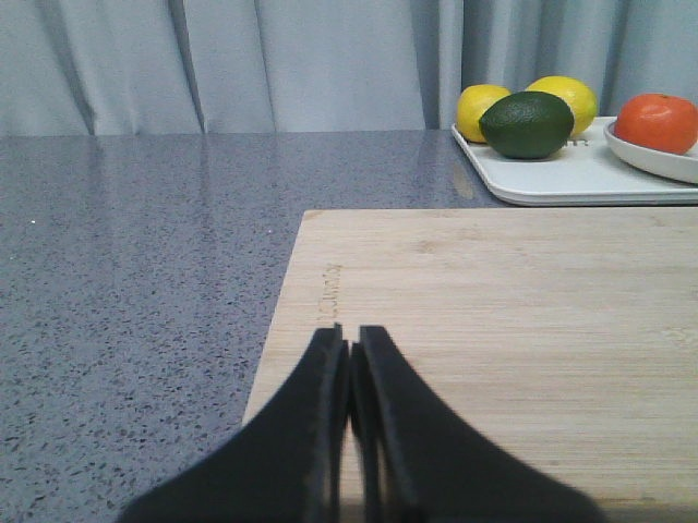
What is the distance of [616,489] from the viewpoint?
164mm

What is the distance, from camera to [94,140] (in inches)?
25.92

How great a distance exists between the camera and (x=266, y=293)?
1.007 ft

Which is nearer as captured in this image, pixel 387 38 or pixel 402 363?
pixel 402 363

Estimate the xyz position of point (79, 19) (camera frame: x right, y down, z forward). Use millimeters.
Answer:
(-309, -249, 615)

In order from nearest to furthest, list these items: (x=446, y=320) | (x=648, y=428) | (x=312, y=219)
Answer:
1. (x=648, y=428)
2. (x=446, y=320)
3. (x=312, y=219)

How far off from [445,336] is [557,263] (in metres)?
0.101

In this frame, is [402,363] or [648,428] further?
[648,428]

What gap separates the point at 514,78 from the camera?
2.256 ft

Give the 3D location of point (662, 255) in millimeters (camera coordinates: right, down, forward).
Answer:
(177, 10, 306)

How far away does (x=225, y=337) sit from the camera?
0.268m

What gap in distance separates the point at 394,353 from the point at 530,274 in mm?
203

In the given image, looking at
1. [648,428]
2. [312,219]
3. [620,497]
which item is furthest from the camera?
[312,219]

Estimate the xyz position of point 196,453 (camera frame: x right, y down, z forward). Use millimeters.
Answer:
(-57, 80, 200)

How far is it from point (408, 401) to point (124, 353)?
0.210 metres

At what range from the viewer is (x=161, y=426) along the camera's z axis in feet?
0.699

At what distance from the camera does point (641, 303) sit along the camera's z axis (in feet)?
0.851

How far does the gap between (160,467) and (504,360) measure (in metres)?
0.139

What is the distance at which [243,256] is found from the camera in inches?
13.89

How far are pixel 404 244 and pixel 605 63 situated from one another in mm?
496

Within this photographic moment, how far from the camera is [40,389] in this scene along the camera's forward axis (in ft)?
0.773

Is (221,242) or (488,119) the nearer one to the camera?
(221,242)

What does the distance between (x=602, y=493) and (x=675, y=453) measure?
0.109ft
